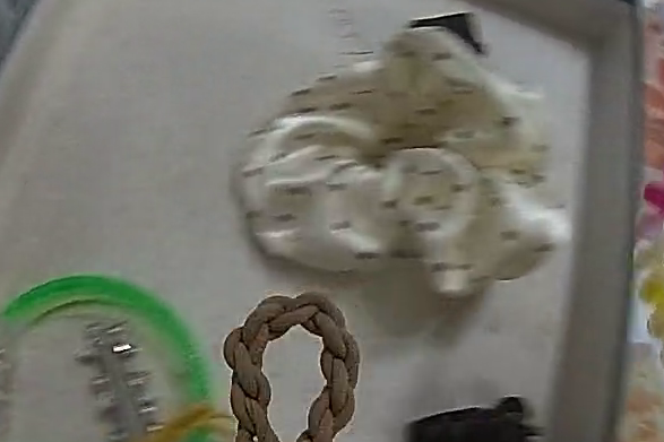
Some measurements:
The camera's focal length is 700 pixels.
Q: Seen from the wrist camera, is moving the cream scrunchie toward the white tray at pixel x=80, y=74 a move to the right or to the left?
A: left
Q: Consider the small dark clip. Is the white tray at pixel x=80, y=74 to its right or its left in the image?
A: left
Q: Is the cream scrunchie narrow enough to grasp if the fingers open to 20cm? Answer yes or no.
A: yes
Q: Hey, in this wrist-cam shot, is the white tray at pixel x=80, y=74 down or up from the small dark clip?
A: up
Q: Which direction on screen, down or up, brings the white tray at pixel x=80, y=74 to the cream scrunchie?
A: down
